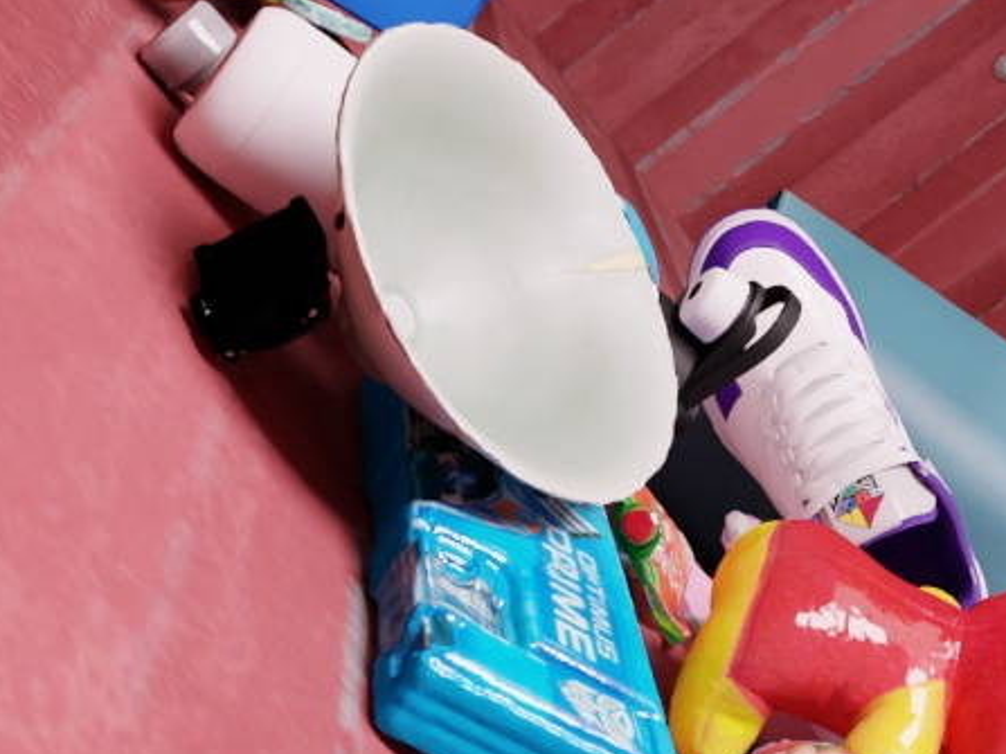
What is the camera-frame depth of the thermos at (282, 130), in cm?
78.9
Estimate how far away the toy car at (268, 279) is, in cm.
67.3
